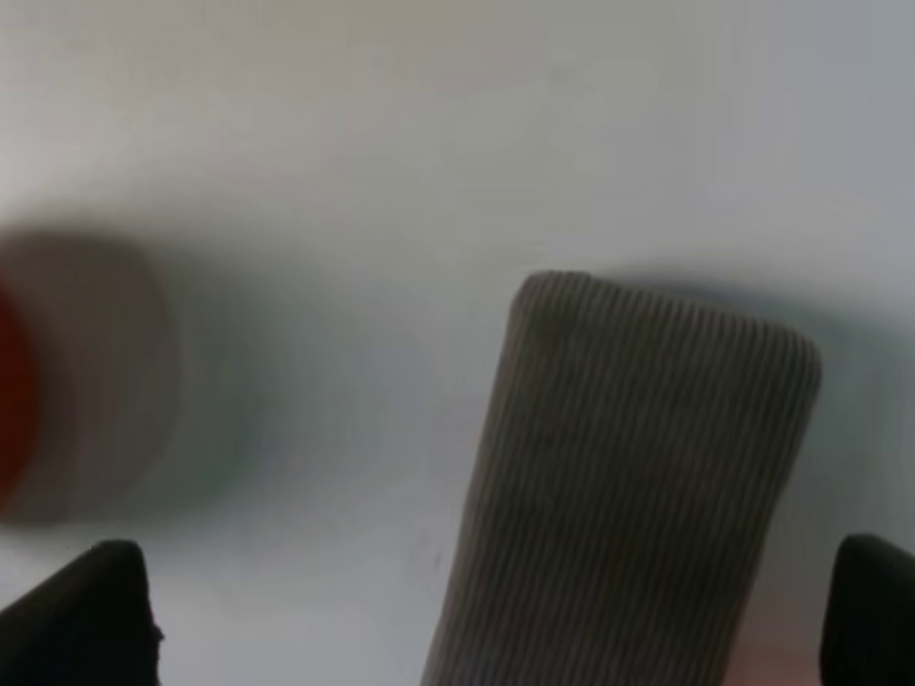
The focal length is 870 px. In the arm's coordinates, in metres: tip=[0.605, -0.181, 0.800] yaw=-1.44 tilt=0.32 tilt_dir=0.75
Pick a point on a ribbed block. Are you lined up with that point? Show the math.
Ribbed block: pixel (644, 472)
Going straight down, the gripper lands at: (524, 429)
Gap right in the image: about 0.024 m
Gap up in the image: about 0.002 m
Image right, in the arm's axes = (cos(yaw), sin(yaw)) = (cos(-1.44), sin(-1.44)) = (0.130, -0.991)
Image up, in the arm's axes = (-sin(yaw), cos(yaw)) = (0.991, 0.130)
Move = gap right * image right + gap up * image up = 0.024 * (0.130, -0.991) + 0.002 * (0.991, 0.130) = (0.005, -0.024) m
Target = tip + move = (0.605, -0.181) + (0.005, -0.024) = (0.610, -0.205) m
Distance to move = sqrt(0.005^2 + (-0.024)^2) = 0.025 m
Lined up (within 0.02 m)? 0.025 >= 0.02, so no
